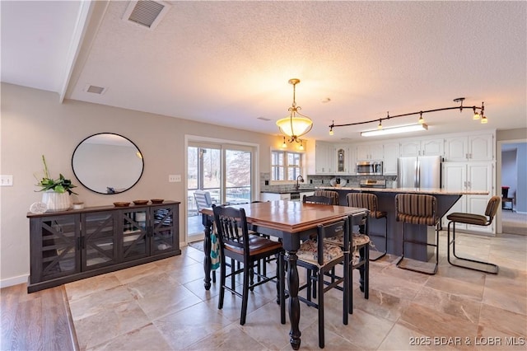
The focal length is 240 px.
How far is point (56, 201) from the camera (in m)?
2.844
